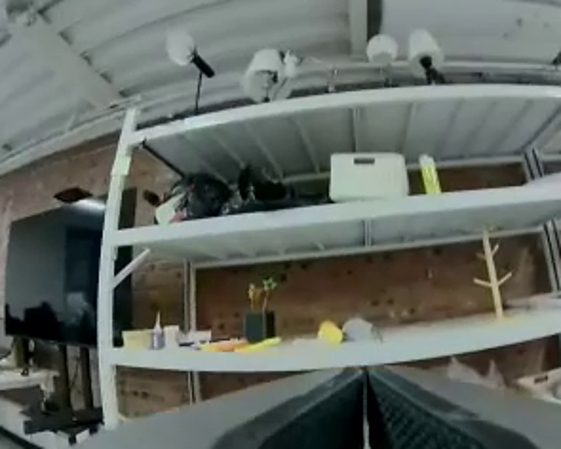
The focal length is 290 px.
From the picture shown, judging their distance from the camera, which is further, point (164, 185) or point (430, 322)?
point (164, 185)

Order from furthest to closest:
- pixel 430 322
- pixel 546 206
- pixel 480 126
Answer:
pixel 430 322 > pixel 480 126 > pixel 546 206

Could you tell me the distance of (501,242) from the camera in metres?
1.204

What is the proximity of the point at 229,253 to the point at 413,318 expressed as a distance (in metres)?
0.960

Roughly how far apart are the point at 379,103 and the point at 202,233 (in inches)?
29.33

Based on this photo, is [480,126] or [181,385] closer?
[480,126]

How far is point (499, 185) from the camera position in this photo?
1.270 meters

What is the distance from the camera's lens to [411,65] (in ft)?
3.405

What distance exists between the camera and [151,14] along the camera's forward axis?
1596 mm

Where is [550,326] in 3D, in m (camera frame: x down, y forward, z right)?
(0.301, 0.552, 0.746)

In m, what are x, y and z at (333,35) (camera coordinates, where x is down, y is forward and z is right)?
(-1.282, 1.721, 0.296)

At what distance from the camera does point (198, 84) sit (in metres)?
1.359

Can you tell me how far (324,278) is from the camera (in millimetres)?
1447

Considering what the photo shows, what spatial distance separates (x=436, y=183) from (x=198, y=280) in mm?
1331

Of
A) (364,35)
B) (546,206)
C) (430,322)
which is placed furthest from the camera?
(364,35)

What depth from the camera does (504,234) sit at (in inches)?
47.39

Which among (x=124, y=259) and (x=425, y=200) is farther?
(x=124, y=259)

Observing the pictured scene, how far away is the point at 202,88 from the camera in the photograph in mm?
1919

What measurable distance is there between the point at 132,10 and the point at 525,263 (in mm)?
2748

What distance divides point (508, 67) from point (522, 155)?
2.019 feet

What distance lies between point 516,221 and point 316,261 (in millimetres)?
1006

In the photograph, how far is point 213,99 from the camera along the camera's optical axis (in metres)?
2.008

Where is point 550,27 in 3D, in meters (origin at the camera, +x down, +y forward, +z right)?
(-1.207, 0.991, 1.473)
